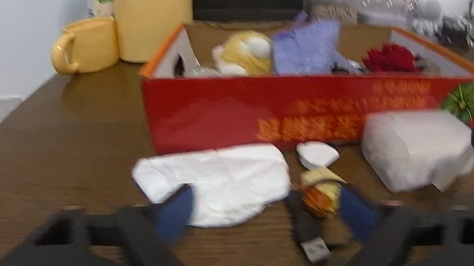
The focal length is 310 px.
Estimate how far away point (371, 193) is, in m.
0.211
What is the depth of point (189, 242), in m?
0.171
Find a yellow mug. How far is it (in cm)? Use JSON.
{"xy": [86, 46], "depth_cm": 42.3}
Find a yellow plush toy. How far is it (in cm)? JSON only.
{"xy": [244, 54], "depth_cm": 27.1}
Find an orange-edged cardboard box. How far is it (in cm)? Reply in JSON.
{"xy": [201, 113], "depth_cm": 22.9}
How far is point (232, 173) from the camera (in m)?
0.217
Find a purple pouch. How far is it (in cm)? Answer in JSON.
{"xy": [301, 50], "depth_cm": 26.6}
